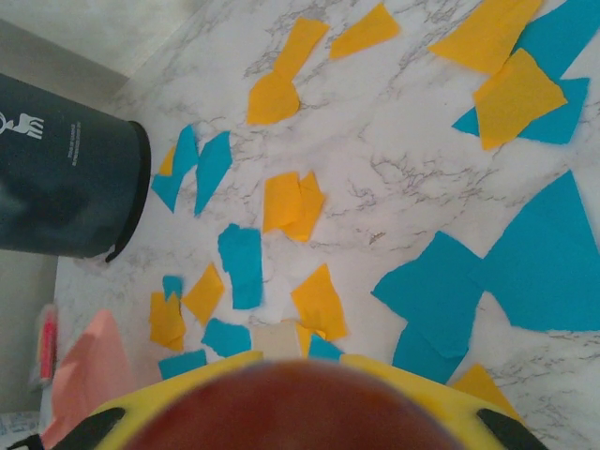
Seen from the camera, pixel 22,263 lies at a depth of 744 millimeters.
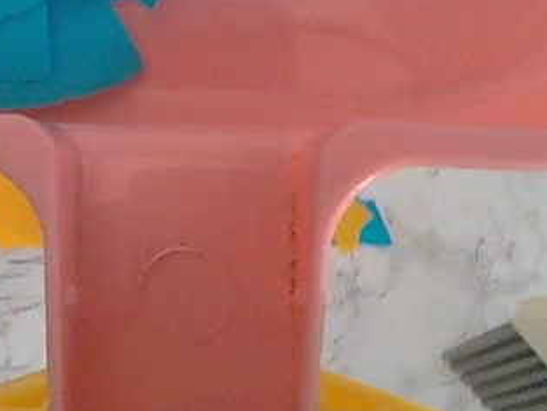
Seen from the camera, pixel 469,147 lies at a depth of 67 millimeters.
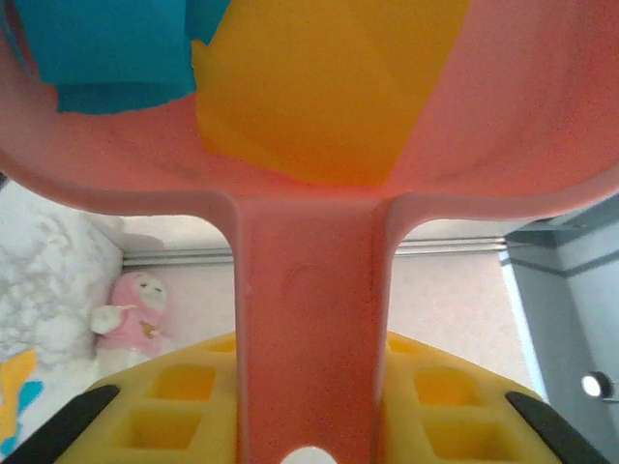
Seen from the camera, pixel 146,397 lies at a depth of 71 millimeters.
